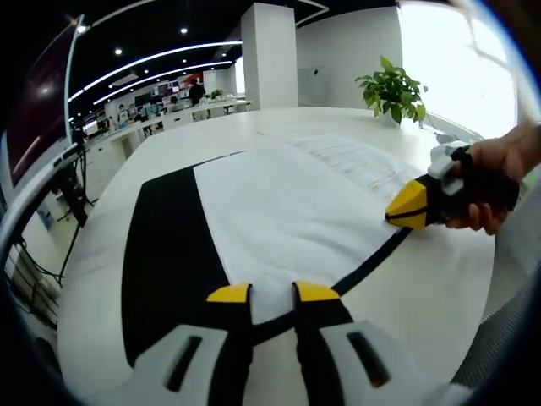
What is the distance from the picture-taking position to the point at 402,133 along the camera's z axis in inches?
22.43

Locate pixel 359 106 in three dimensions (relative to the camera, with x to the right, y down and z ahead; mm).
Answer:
(1366, -1501, 2246)

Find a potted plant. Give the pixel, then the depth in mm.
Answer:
(394, 88), 575 mm

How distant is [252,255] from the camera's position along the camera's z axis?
0.15 metres

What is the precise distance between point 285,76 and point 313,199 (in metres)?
2.99

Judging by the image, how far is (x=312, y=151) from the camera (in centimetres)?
31.2

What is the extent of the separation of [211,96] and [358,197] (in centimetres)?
541.6

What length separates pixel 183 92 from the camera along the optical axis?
11.686ft

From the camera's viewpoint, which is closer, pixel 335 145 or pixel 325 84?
pixel 335 145

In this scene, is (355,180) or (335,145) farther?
(335,145)

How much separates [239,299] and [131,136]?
3329mm

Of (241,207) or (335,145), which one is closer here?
(241,207)

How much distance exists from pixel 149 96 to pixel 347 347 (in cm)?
584.2

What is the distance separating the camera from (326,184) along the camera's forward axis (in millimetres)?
223

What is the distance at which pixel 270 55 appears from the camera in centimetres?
205.1

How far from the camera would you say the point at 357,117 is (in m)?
0.77

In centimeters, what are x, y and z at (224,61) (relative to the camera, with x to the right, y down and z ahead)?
(-175.7, -520.3, 482.6)

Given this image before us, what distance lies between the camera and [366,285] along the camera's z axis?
117 mm
